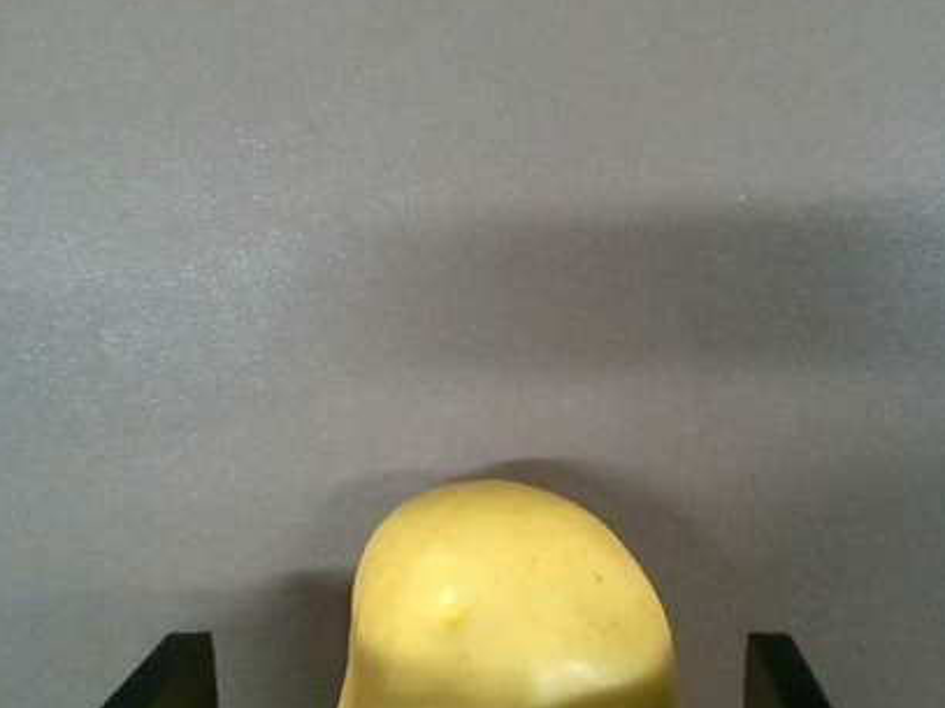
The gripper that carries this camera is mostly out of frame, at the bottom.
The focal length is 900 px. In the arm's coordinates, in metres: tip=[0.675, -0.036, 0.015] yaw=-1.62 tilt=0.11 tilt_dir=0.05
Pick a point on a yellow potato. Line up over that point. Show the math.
Yellow potato: at (498, 681)
Spot straight below the gripper: (482, 693)
Error right in the image ≈ 0.005 m
Error up in the image ≈ 0.013 m
Image right, in the arm's axes = (cos(yaw), sin(yaw)) = (cos(-1.62), sin(-1.62)) = (-0.049, -0.999)
Image up, in the arm's axes = (-sin(yaw), cos(yaw)) = (0.999, -0.049)
Move = error right · image right + error up · image up = 0.005 · (-0.049, -0.999) + 0.013 · (0.999, -0.049) = (0.013, -0.006) m
Target = tip + move = (0.675, -0.036) + (0.013, -0.006) = (0.688, -0.042) m
Distance to move = √(0.013² + (-0.006)²) = 0.014 m
Lined up to begin with (within 0.02 m)? 0.014 < 0.02, so yes
